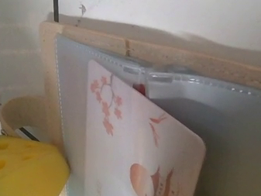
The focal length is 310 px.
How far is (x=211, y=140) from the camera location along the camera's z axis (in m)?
0.079

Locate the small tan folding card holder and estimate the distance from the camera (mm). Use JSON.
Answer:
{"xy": [240, 78], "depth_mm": 75}

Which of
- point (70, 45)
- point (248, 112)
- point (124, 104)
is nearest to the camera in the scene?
point (248, 112)

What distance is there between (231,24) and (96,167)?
0.250 feet

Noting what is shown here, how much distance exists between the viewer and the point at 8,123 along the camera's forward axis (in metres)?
0.166

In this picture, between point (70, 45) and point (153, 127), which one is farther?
point (70, 45)

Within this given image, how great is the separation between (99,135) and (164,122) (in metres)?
0.039

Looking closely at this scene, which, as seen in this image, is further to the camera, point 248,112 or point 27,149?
point 27,149

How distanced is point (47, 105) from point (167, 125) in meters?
0.089

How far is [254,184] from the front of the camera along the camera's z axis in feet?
0.239

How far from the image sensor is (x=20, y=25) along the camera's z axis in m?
0.164

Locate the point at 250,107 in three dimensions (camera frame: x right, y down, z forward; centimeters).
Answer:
(2.8, 0.2, 6.9)

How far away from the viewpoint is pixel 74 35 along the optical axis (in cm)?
12.3

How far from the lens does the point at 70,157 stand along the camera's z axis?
0.473 ft

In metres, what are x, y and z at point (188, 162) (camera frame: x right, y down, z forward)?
(0.015, 0.017, 0.078)

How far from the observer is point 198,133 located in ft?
0.265

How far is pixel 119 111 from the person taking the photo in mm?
99
